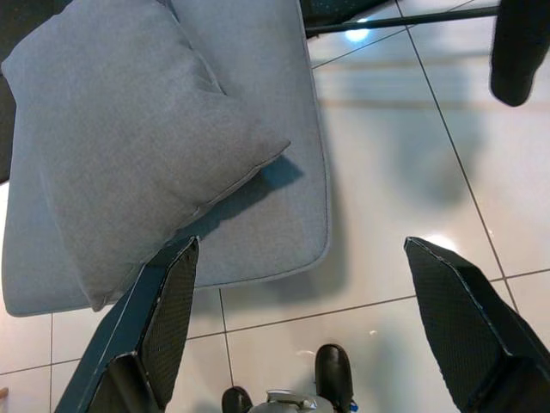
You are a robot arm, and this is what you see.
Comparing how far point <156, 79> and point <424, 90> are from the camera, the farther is point <424, 90>.
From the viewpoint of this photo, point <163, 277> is 3.2 inches away.
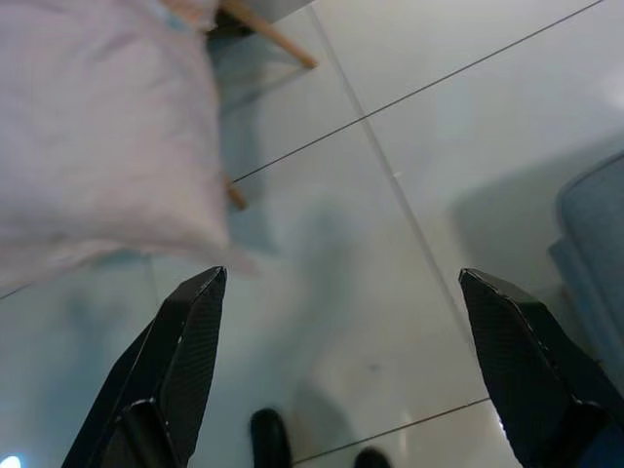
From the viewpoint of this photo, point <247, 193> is 35.4 inches away.
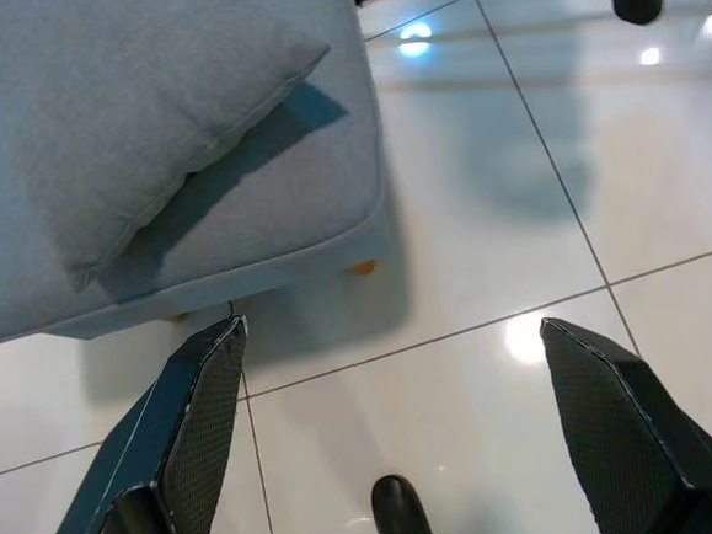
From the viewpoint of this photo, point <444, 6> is 36.2 inches away.
